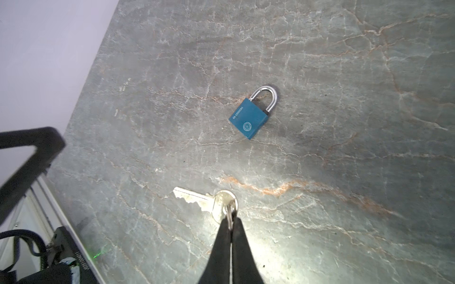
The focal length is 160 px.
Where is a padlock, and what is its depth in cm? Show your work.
Pixel: (248, 117)
Endpoints: (244, 99), (267, 119)
Size in pixels = √((267 - 244)² + (119 - 99)²) = 30 px
Real size ≈ 3.7 cm
Distance = focal length × real size / size in pixels = 160 × 3.7 / 30 = 19.7 cm
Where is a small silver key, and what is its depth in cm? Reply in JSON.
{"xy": [211, 203], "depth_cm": 21.0}
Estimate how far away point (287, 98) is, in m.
0.192
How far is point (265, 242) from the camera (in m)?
0.177
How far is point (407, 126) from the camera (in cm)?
14.5
